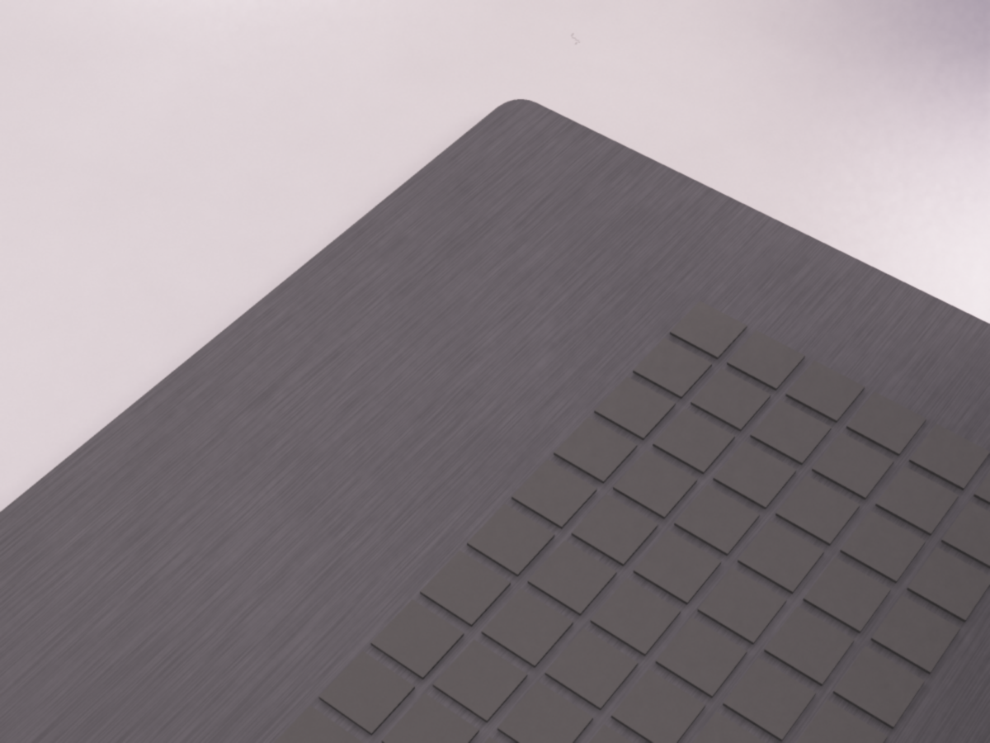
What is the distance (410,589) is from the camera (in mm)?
418

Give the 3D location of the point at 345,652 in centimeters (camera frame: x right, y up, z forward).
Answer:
(-3.6, -6.7, 40.4)

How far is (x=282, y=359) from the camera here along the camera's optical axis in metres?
0.469

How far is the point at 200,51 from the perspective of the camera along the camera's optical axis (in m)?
0.583

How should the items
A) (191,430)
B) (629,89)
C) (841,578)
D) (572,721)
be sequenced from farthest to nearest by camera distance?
(629,89)
(191,430)
(841,578)
(572,721)

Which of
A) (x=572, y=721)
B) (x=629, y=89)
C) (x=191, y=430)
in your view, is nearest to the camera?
(x=572, y=721)

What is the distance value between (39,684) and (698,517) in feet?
0.551

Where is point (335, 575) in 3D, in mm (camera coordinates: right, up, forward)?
(-40, -51, 420)

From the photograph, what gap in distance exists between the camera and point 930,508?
43.9 centimetres

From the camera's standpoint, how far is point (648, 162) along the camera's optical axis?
53.2cm

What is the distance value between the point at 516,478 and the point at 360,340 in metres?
0.065

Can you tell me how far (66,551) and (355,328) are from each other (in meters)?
0.105

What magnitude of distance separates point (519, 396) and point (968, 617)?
0.131 metres

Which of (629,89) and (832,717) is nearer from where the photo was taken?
(832,717)

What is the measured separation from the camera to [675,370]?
470mm

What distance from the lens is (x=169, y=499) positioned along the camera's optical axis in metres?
0.434

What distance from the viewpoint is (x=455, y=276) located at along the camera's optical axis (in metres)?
0.494

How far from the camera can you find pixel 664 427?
17.97 inches

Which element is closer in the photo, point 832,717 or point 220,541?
point 832,717

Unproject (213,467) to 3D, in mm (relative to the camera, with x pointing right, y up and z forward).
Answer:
(-74, -25, 442)

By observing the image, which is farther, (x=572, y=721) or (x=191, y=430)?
(x=191, y=430)

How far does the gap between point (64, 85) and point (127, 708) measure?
0.835 ft

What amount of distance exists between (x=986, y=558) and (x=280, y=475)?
18.2cm
